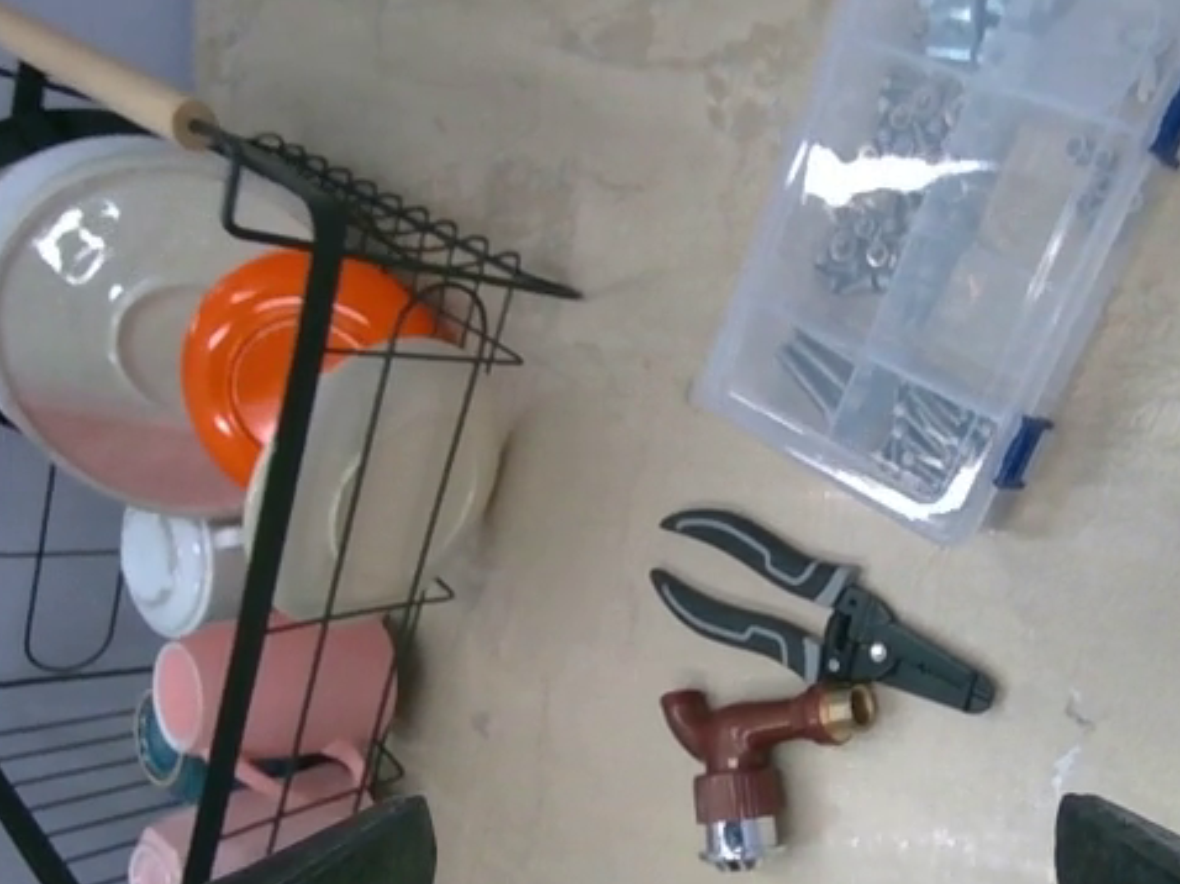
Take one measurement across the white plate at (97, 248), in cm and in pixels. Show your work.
Actual size ≈ 18.8 cm
Edge pixels: (88, 482), (116, 137)
Size in pixels = √((116 − 88)² + (482 − 137)²) = 346 px
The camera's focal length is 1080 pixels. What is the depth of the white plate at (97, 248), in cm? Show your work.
Depth = focal length × actual size / size in pixels = 1080 × 18.8 / 346 = 58.7 cm
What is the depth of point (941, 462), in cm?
39.8
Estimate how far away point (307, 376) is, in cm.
43.1
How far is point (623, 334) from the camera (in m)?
0.526
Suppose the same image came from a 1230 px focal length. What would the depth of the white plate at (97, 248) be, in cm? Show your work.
Depth = focal length × actual size / size in pixels = 1230 × 18.8 / 346 = 66.8 cm
